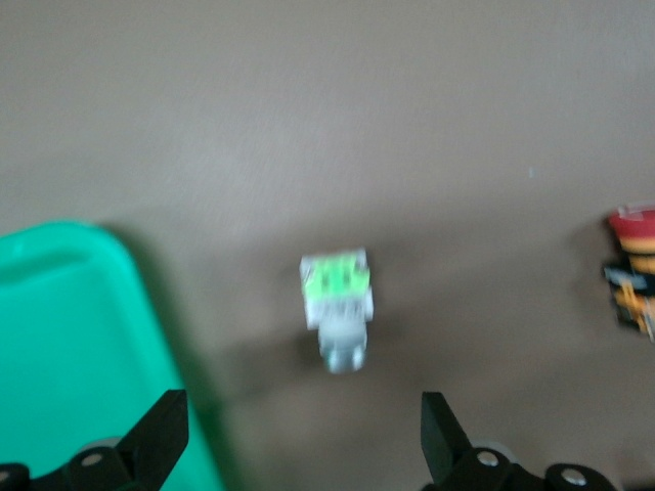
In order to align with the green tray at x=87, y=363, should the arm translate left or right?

left

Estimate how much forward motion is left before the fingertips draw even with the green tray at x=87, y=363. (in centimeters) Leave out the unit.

7.9

